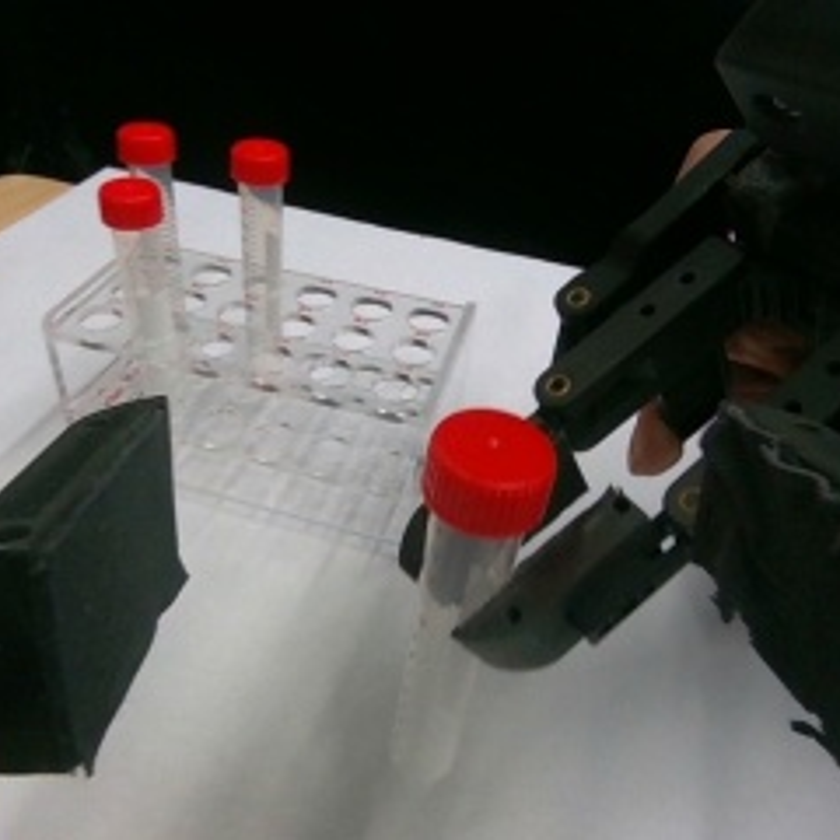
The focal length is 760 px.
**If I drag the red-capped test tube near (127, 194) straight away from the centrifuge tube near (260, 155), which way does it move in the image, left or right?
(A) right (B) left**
B

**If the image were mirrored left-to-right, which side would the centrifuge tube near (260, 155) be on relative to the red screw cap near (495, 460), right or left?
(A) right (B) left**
A

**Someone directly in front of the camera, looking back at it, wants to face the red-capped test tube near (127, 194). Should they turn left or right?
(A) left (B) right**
B

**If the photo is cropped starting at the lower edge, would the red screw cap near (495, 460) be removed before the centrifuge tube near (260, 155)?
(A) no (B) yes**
B

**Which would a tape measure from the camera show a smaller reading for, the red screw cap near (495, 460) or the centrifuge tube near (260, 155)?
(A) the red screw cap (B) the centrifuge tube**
A

